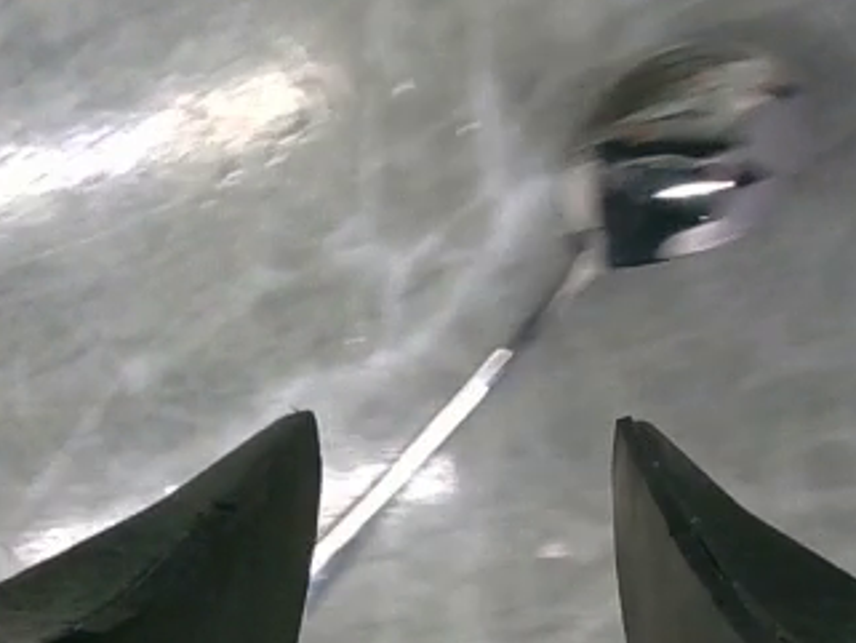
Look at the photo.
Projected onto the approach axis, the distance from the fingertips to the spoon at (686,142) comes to 6.4 cm.
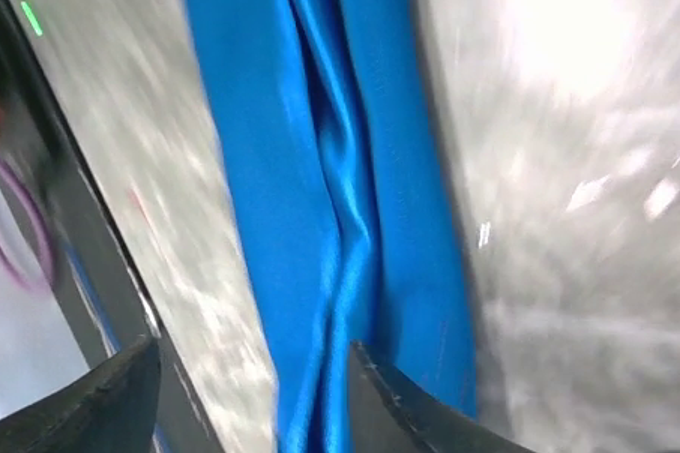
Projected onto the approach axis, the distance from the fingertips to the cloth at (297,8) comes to 9.5 cm.
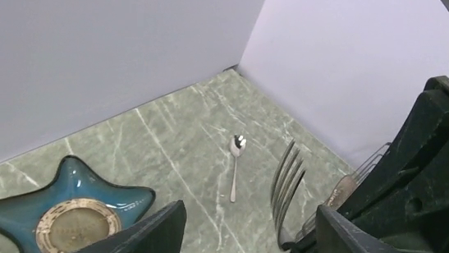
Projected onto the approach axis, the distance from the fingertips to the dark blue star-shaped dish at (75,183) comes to 21.0 cm.
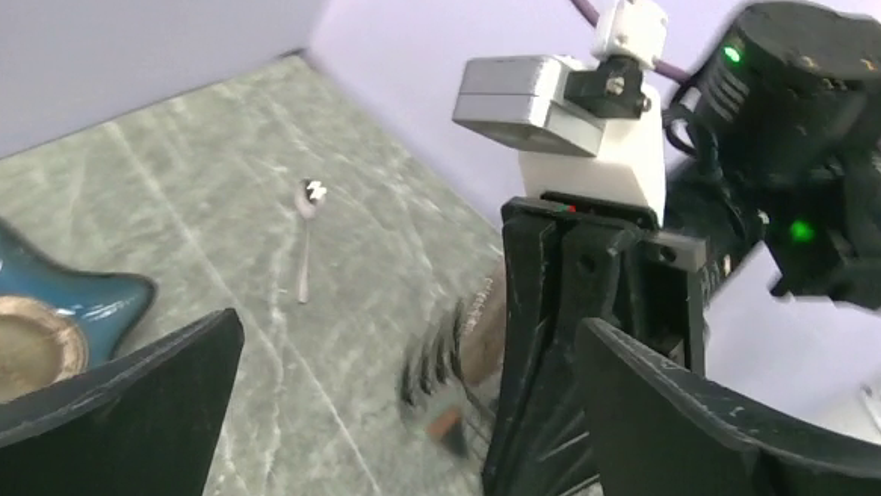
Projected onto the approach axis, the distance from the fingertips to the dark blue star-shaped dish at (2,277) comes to 18.9 cm.
